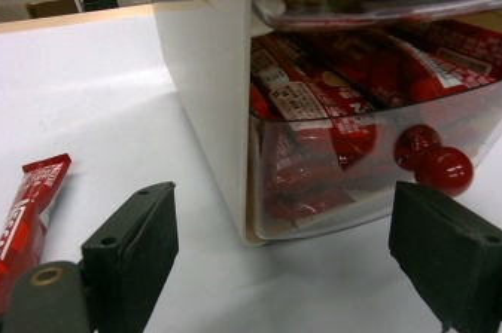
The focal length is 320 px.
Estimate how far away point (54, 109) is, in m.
0.221
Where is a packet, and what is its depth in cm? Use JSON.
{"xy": [17, 254], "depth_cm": 12.7}
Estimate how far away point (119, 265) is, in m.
0.065
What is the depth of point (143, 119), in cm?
21.5
